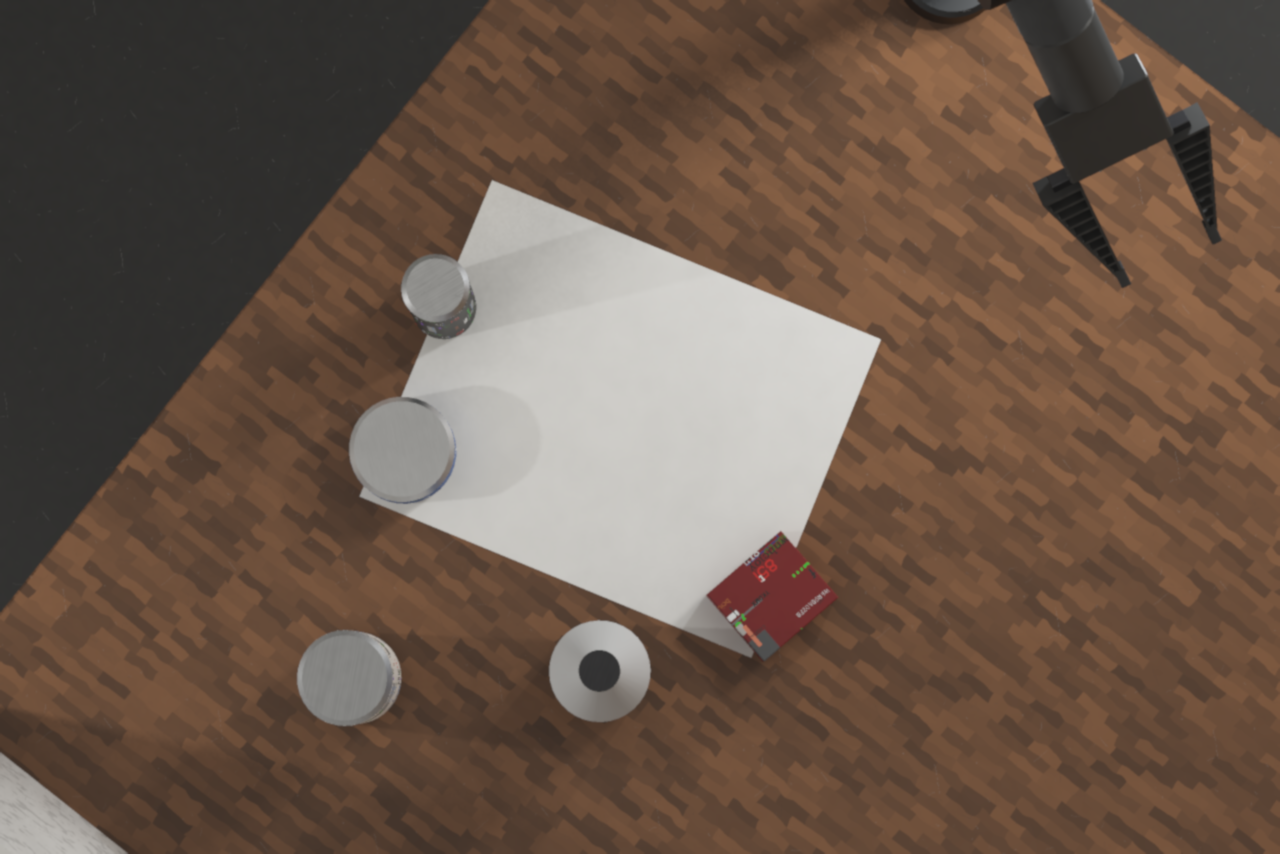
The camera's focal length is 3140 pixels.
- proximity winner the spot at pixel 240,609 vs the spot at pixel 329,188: the spot at pixel 240,609
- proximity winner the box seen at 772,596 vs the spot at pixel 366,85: the box seen at 772,596
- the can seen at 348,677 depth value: 8 ft
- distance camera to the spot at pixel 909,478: 8 ft
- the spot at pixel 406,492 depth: 8 ft
